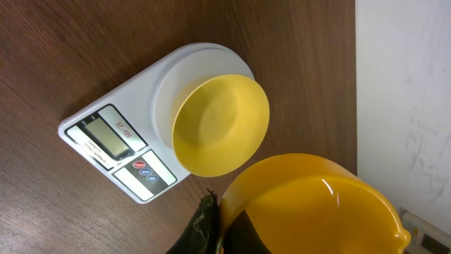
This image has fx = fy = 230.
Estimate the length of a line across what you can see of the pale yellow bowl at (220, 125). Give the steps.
Real span ≈ 11.9 cm
Edges: (182, 164), (260, 86)
Span in pixels = √((260 - 182)² + (164 - 86)²) = 110 px
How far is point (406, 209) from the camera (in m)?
0.62
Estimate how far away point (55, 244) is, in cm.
28.9
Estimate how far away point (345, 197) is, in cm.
10.2
